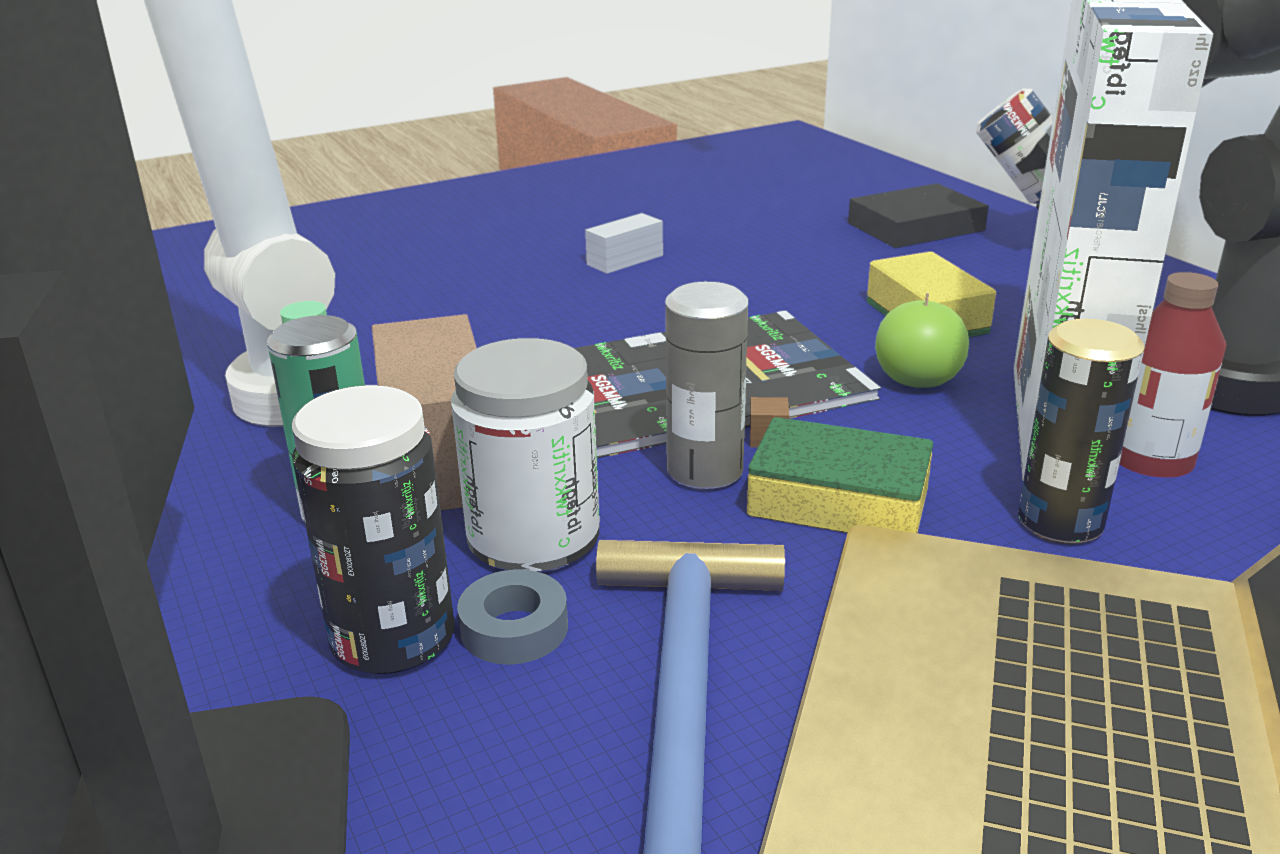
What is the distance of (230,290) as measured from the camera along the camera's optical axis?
0.821m

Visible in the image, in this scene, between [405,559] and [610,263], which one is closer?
[405,559]

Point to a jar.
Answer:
(526, 454)

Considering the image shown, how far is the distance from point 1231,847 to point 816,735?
184mm

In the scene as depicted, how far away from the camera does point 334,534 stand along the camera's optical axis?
571mm

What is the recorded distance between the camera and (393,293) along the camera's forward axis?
1090 millimetres

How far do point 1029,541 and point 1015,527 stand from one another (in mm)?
16

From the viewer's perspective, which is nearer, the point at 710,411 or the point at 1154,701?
the point at 1154,701

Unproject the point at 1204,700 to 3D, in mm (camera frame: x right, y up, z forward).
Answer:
(284, -138, 573)

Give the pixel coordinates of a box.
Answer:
(1109, 174)

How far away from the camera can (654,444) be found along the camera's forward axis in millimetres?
829

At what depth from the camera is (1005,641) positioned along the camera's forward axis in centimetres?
61.5

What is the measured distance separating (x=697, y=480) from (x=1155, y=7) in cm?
40.0

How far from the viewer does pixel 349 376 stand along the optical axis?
694 mm

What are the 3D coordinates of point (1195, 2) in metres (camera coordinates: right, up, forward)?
(0.438, 0.335, 0.898)

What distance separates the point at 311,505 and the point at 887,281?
0.604 meters

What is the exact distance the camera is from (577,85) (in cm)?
430.7

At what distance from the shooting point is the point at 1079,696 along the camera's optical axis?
0.577m

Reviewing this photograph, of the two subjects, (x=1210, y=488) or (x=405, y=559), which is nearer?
(x=405, y=559)
